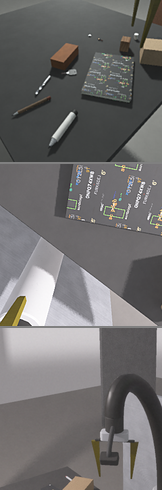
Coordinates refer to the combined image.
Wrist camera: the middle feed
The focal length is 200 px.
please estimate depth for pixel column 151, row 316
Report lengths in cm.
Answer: 39.7 centimeters
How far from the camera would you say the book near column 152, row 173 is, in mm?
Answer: 253 millimeters
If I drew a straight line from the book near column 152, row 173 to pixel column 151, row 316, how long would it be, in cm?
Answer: 27.5 centimeters
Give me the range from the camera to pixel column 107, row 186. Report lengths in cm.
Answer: 26.5 centimeters
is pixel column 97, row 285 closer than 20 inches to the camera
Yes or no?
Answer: no
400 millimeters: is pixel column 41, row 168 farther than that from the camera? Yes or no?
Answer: no
